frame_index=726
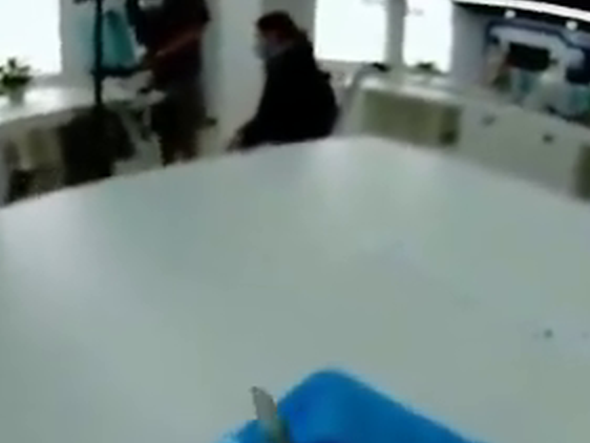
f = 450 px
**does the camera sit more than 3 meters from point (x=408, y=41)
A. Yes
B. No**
A

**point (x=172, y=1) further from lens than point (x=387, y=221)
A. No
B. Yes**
B

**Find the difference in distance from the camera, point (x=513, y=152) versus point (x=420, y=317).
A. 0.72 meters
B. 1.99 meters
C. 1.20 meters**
B

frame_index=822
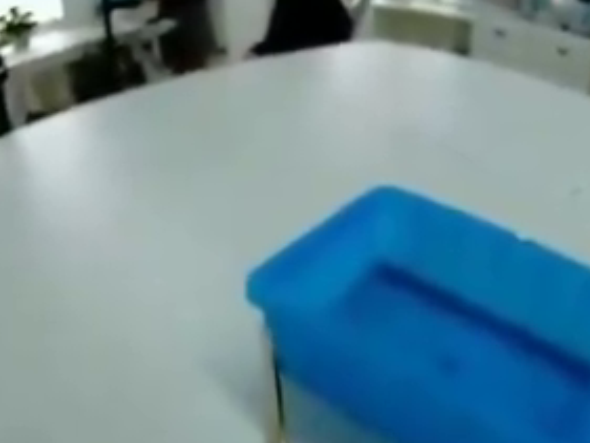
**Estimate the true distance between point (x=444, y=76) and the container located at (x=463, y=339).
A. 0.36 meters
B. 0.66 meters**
B

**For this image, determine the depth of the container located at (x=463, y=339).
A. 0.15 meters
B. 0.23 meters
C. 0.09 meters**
B

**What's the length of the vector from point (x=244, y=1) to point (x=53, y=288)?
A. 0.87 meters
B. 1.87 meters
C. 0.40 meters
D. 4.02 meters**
D

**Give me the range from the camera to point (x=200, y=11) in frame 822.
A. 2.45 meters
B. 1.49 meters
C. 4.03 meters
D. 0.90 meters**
A

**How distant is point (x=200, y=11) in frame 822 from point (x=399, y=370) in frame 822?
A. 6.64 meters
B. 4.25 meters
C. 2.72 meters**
C

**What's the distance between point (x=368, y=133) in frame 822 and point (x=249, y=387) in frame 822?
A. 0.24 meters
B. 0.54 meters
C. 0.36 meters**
C

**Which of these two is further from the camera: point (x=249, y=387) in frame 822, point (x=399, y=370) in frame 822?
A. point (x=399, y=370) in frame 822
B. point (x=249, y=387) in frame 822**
B

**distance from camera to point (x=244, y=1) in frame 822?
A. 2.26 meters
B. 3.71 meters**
B

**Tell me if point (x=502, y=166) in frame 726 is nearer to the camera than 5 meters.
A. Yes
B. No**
A

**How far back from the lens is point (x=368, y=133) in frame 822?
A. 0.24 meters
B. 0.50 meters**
B

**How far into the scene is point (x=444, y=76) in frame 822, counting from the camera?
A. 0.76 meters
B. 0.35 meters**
A

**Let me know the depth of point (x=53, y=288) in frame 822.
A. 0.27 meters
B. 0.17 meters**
A

